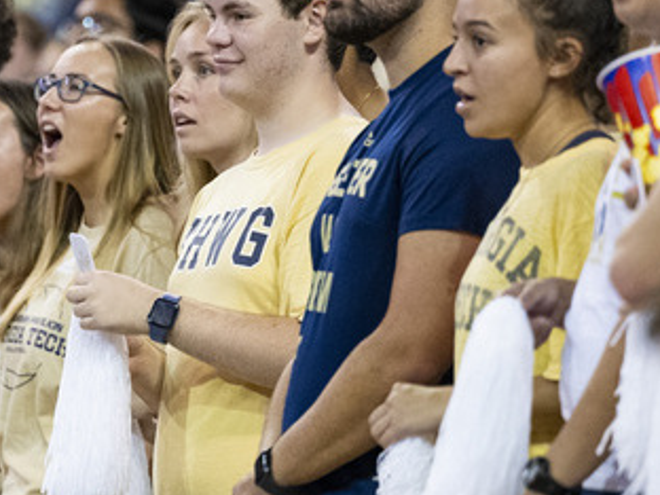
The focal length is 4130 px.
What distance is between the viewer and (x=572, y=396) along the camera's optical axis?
695cm

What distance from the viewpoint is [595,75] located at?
778cm

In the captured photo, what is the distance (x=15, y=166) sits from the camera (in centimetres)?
1060

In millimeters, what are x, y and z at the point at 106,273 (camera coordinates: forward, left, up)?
(8692, 470, -56)

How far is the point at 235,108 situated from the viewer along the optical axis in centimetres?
965

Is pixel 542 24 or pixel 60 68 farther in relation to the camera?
pixel 60 68

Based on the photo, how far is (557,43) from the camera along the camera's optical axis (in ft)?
25.3

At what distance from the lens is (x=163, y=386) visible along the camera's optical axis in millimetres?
9170

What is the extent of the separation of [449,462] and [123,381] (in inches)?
83.8

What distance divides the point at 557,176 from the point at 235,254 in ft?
5.29

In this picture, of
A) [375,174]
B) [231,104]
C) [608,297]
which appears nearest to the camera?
[608,297]

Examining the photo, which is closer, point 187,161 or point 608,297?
point 608,297

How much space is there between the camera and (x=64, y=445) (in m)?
8.65

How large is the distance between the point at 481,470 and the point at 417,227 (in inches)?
44.7

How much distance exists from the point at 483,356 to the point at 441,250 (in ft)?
3.46

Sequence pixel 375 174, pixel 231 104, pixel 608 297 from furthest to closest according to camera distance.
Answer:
pixel 231 104 > pixel 375 174 > pixel 608 297

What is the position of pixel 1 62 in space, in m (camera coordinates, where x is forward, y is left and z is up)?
(12.33, 0.98, 0.55)

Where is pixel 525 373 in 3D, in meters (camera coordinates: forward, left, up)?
(6.76, -0.32, -0.21)

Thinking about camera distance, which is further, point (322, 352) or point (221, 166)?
point (221, 166)

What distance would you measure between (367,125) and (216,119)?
0.90 metres

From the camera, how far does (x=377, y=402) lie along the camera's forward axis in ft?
25.6

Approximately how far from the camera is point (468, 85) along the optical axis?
757cm

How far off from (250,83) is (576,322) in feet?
7.63
